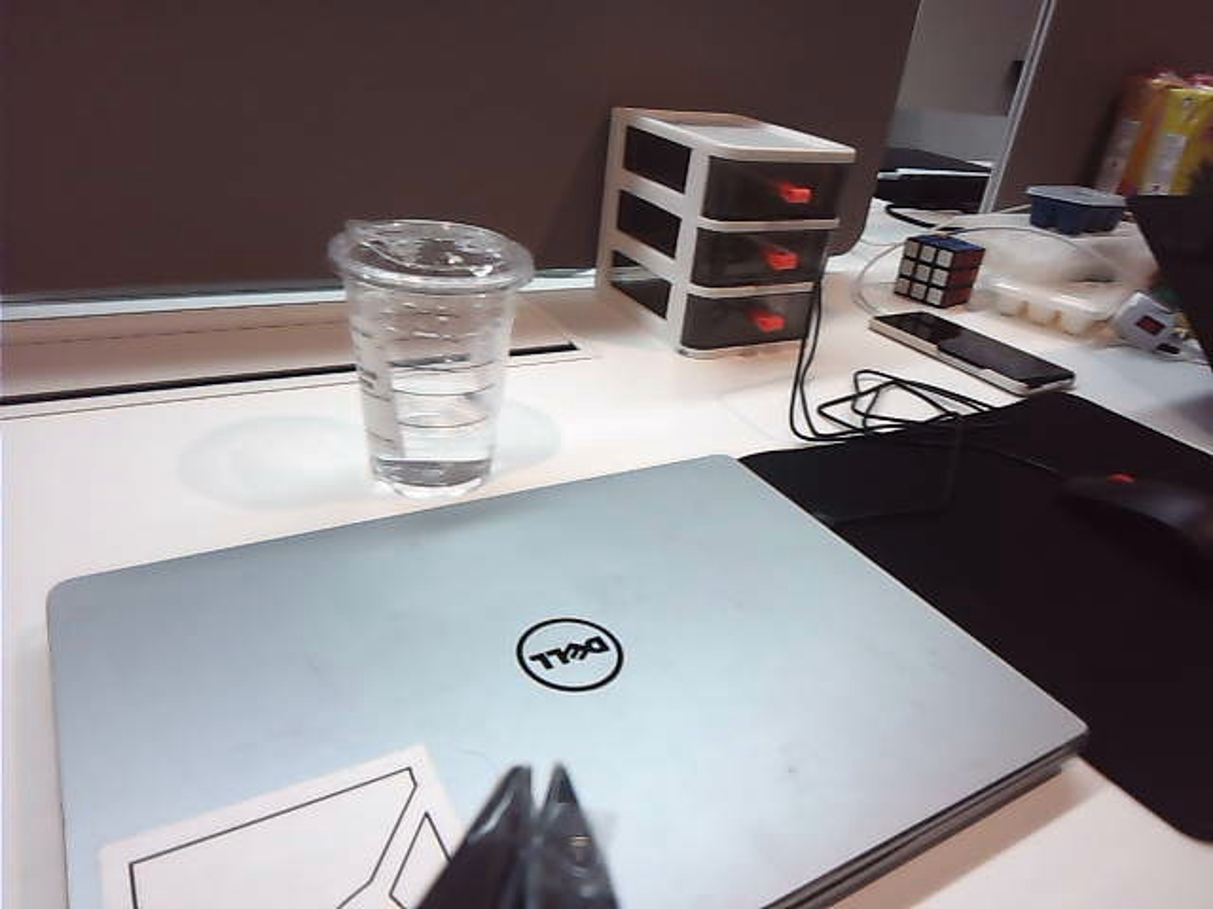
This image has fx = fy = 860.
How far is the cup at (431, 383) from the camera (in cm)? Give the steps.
Real size ≈ 13.6 cm
Edges: (431, 220), (431, 491)
Size in the image = 491 − 220 = 271 px
Distance = focal length × real size / size in the image = 860 × 13.6 / 271 = 43.2 cm
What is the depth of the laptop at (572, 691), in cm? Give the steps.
Real size ≈ 33.9 cm
Edges: (56, 720), (1008, 667)
Size in the image = √((1008 − 56)² + (720 − 667)²) = 953 px
Distance = focal length × real size / size in the image = 860 × 33.9 / 953 = 30.6 cm
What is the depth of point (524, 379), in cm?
58.9
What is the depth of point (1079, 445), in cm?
58.9
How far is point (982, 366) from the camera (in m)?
0.70
